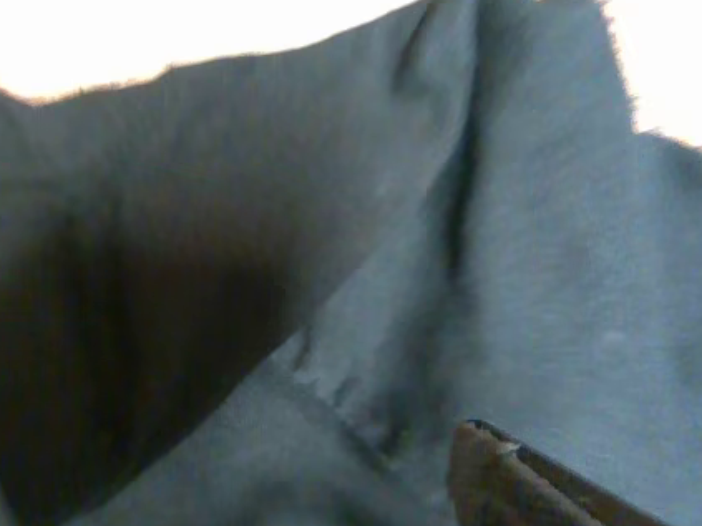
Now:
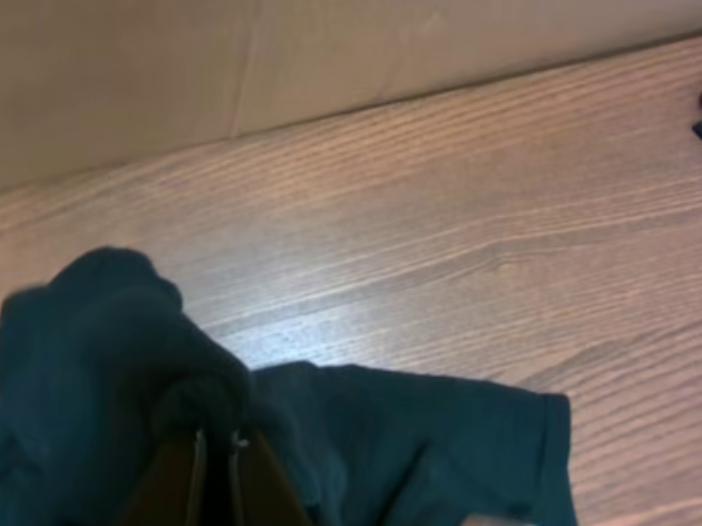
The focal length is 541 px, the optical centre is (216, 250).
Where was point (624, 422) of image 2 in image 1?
out of view
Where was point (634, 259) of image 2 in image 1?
out of view
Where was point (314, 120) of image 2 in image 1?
out of view
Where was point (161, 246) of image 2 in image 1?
out of view
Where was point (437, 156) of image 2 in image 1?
out of view
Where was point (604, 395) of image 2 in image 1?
out of view
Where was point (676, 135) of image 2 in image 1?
out of view
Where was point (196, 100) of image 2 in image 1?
out of view
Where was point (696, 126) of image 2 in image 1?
out of view
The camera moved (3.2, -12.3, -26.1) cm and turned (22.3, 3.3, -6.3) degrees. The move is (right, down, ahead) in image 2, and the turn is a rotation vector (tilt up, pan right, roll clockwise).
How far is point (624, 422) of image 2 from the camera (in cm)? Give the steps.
Match in image 1: out of view, so can't triangulate
Estimated depth ~ 41.5 cm
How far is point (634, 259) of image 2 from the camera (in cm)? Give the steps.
Match in image 1: out of view, so can't triangulate
Estimated depth ~ 45.8 cm
